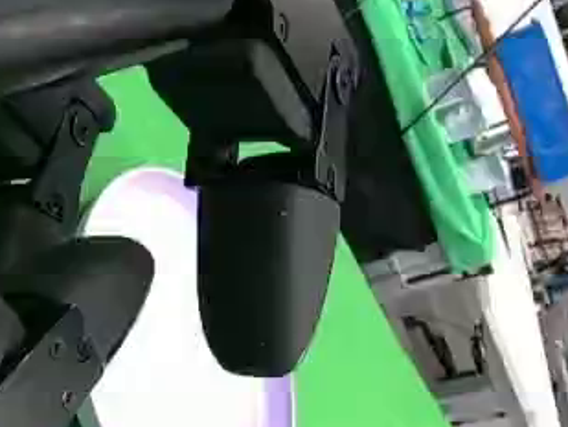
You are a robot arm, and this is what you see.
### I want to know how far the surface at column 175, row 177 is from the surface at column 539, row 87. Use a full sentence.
The surface at column 175, row 177 and the surface at column 539, row 87 are 0.803 metres apart.

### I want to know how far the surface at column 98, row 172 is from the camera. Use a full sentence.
The camera sees the surface at column 98, row 172 at a depth of 0.379 metres.

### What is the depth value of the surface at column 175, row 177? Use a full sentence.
In this image, the depth of the surface at column 175, row 177 is roughly 0.394 metres.

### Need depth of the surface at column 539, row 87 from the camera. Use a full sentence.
The estimated depth of the surface at column 539, row 87 from the camera is 1.057 metres.

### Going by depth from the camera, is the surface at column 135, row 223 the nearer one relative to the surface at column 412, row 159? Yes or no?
yes

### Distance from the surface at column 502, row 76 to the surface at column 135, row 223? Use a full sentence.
The vector from the surface at column 135, row 223 to the surface at column 502, row 76 has a length of 0.825 metres.

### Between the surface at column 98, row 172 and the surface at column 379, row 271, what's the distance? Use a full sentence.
The vector from the surface at column 98, row 172 to the surface at column 379, row 271 has a length of 0.765 metres.

